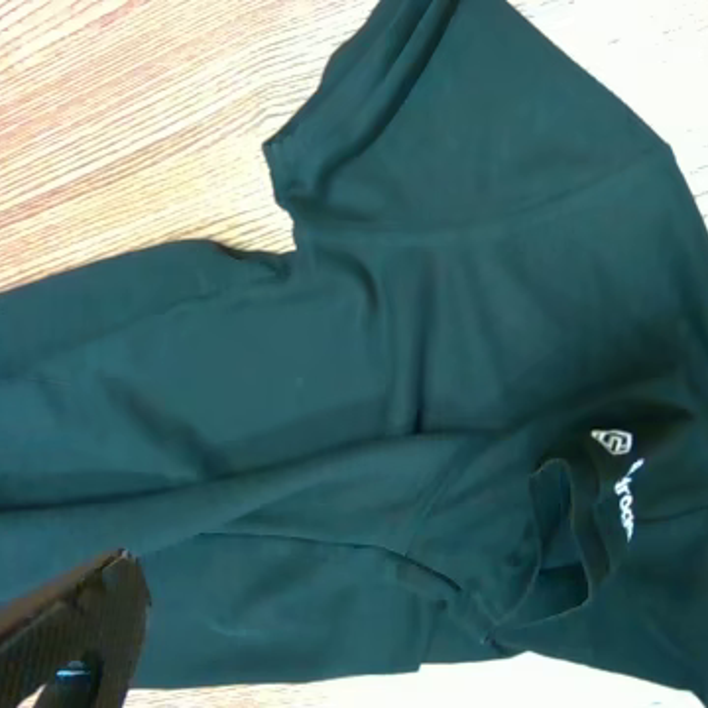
Input: depth of the fabric at column 433, row 435
Give it in centimeters.
Output: I'd estimate 35.0 cm.
Input: Work out how far left or right the fabric at column 433, row 435 is from the claw. Give it in centimeters.
Output: Probably 0.7 cm left.
